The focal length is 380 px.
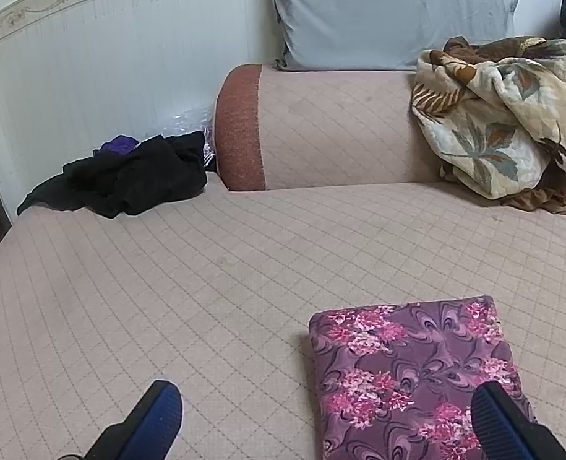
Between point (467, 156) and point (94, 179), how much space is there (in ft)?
2.44

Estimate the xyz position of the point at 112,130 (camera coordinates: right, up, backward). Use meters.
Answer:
(-0.501, 0.298, -1.011)

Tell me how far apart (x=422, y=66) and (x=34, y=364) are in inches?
33.97

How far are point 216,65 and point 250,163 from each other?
0.36 metres

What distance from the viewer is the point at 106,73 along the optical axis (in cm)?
92.0

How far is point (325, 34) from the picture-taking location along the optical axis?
2.557 ft

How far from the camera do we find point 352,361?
335 mm

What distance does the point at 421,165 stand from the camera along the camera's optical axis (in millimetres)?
753

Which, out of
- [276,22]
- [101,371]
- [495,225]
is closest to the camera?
[101,371]

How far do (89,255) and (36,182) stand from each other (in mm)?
700

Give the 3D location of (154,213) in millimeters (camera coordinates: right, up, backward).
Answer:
(-244, 35, -695)

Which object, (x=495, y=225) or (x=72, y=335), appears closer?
(x=72, y=335)

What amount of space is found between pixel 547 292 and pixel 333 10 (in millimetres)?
716

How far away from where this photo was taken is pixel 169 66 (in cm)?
92.4

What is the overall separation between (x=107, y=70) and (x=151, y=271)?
683 millimetres

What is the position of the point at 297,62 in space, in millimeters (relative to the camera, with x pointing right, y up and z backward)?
(25, 383, -812)

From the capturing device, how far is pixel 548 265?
0.50 metres

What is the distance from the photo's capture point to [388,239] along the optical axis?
59.0 centimetres

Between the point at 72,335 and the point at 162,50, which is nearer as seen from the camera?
the point at 72,335

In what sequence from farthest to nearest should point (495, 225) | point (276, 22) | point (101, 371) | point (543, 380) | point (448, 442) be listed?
point (276, 22), point (495, 225), point (101, 371), point (543, 380), point (448, 442)

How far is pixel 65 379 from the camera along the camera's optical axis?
0.40 m

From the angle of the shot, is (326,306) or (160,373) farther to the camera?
(326,306)

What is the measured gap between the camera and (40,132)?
0.99 m
